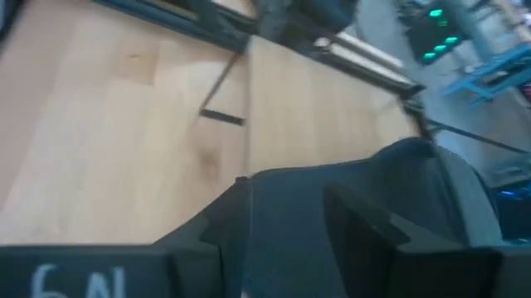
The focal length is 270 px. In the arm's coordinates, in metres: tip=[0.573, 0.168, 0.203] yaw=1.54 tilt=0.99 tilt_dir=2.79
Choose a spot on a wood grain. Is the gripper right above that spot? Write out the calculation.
Wood grain: pixel (117, 165)
Going straight down, the gripper lands at: (184, 267)
Error right in the image ≈ -0.086 m
Error up in the image ≈ 0.091 m
Image right, in the arm's axes = (cos(yaw), sin(yaw)) = (cos(1.54), sin(1.54)) = (0.031, 1.000)
Image up, in the arm's axes = (-sin(yaw), cos(yaw)) = (-1.000, 0.031)
Move = error right × image right + error up × image up = -0.086 × (0.031, 1.000) + 0.091 × (-1.000, 0.031) = (-0.094, -0.083) m
New position = tip + move = (0.573, 0.168) + (-0.094, -0.083) = (0.479, 0.085) m
Length of the move = √((-0.094)² + (-0.083)²) = 0.125 m
Lined up (within 0.02 m)? 0.125 ≥ 0.02, so no
